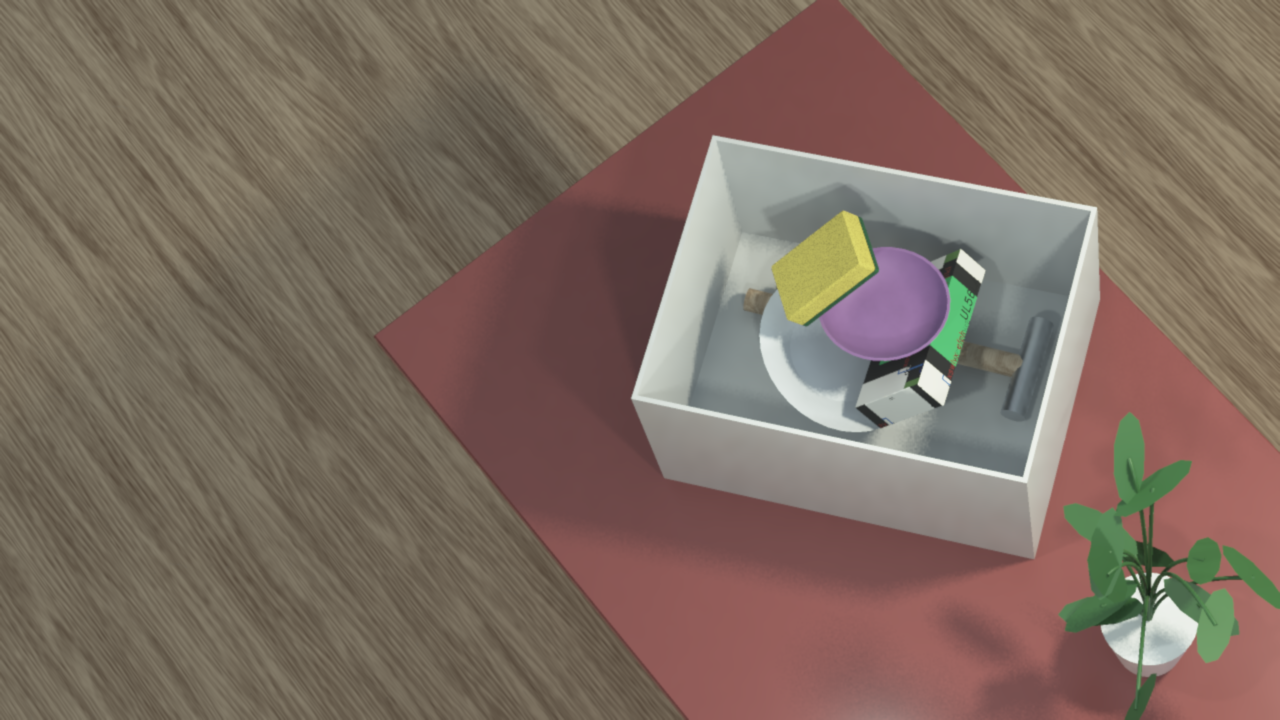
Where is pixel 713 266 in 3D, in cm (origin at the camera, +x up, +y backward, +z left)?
(9.9, -309.1, -7.8)

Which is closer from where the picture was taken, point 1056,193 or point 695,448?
point 695,448

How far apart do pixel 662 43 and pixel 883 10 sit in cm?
31.7

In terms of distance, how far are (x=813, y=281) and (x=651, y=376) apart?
7.52 inches

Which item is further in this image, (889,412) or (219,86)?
(219,86)

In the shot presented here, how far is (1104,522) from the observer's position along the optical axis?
263.8 cm

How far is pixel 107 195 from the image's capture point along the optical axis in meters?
4.20

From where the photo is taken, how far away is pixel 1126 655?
9.339 ft

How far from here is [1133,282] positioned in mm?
3895

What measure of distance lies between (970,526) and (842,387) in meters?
0.20

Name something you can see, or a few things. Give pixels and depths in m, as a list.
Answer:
- sponge [825, 268]: 2.941 m

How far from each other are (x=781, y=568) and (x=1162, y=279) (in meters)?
1.07

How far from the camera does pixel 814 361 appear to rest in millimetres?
3036

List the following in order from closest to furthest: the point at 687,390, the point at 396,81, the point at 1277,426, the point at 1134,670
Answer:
the point at 1134,670, the point at 687,390, the point at 1277,426, the point at 396,81

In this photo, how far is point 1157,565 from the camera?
2.83 m

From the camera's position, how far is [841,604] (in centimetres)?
300.3

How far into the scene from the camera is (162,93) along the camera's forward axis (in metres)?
4.25

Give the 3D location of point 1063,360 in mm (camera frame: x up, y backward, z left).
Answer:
(0, -2880, -419)
